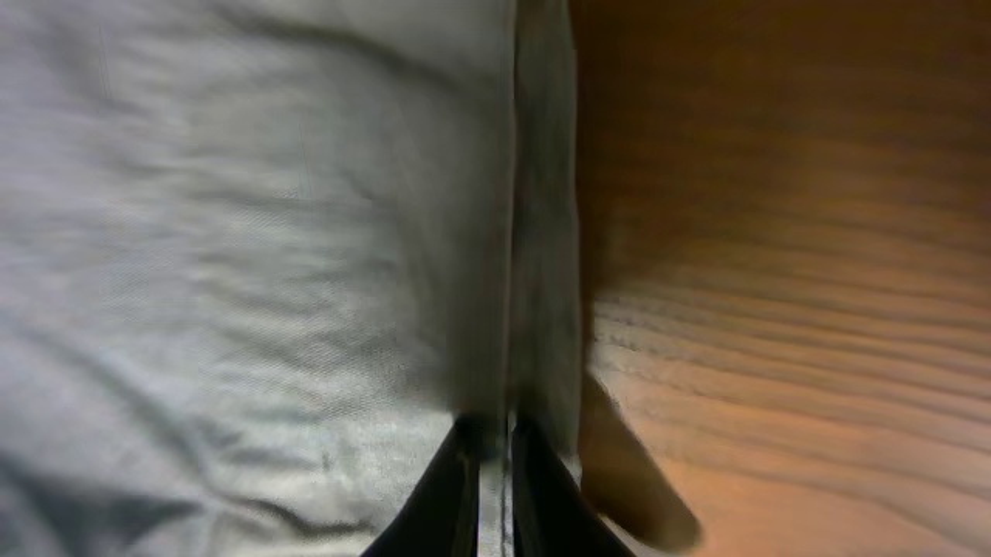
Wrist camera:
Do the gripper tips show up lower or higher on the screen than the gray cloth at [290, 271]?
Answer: Lower
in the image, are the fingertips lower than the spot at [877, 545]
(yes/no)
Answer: No
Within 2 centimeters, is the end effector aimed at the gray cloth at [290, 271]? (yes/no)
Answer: No
